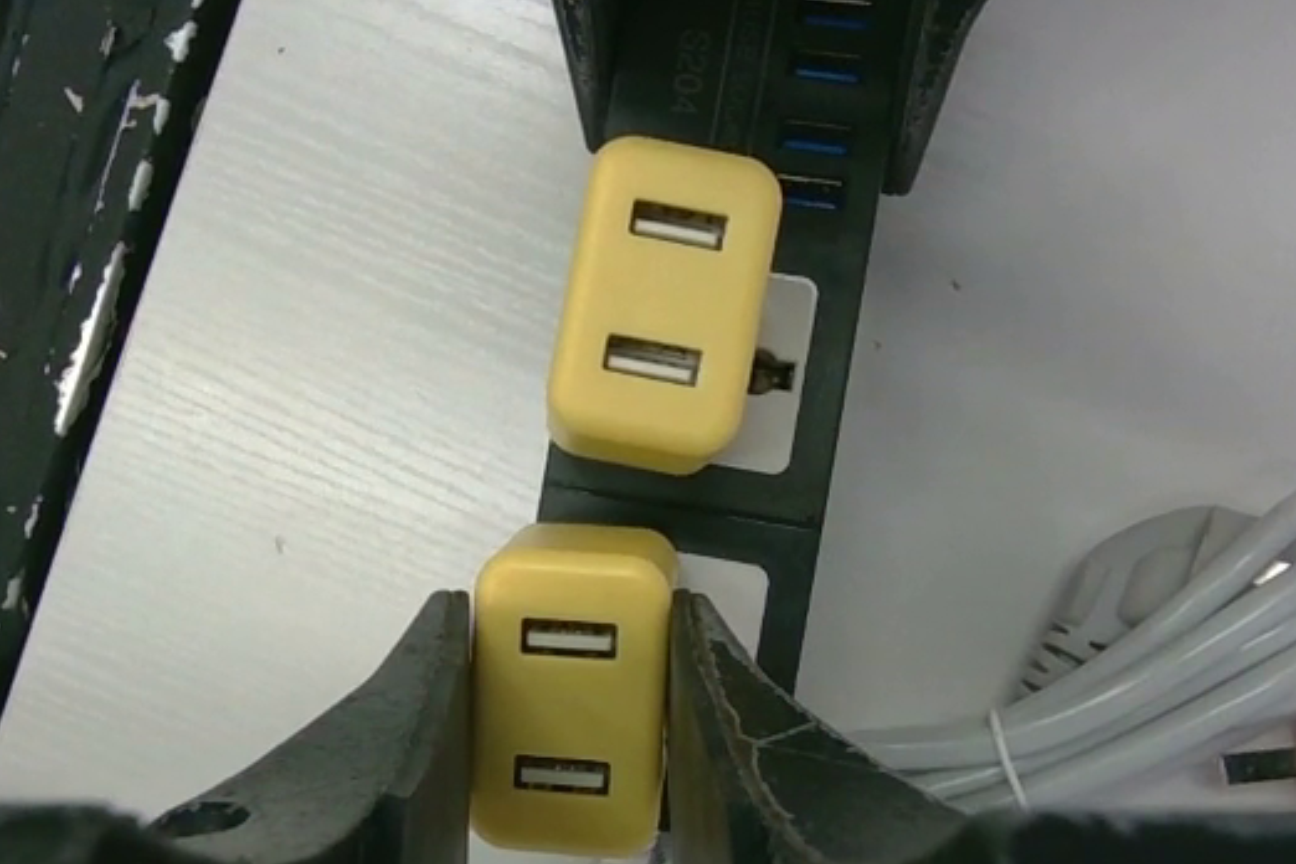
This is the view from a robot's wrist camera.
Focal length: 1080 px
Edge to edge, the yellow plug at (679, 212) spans 25 millimetres.
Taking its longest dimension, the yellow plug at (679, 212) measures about 42 millimetres.
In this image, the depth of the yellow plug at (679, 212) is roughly 139 millimetres.
